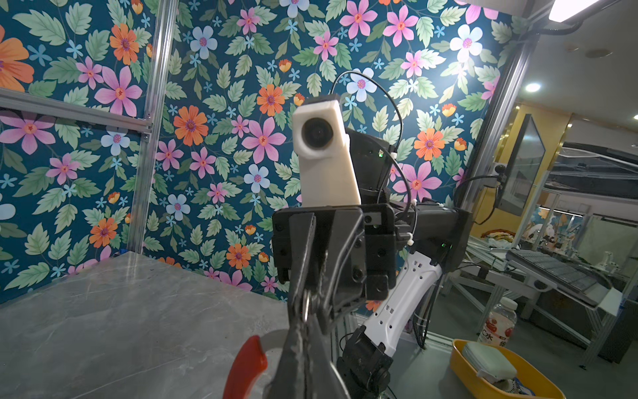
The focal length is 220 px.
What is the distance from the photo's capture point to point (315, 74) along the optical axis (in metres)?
0.680

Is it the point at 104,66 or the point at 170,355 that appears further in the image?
the point at 104,66

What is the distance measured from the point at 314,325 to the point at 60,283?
782 millimetres

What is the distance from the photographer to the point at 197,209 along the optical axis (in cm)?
77.8

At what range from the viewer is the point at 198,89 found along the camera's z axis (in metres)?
0.720

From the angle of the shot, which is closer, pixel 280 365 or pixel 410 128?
pixel 280 365

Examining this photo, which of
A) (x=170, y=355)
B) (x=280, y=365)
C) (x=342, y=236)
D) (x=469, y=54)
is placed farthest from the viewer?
(x=469, y=54)

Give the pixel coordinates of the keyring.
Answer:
(246, 366)

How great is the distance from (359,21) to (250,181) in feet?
1.831

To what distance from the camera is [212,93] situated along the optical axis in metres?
0.718

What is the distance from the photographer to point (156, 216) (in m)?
0.793

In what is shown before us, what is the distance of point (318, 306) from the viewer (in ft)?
0.351

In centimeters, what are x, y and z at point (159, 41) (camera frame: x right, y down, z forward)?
(-44.8, -46.0, 68.2)

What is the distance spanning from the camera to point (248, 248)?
0.784 m

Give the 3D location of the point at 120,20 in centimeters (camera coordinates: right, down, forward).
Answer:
(-47.3, -43.4, 56.9)

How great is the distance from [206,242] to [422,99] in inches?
32.46

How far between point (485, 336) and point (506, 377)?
6.70 inches

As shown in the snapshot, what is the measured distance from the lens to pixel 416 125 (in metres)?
0.677
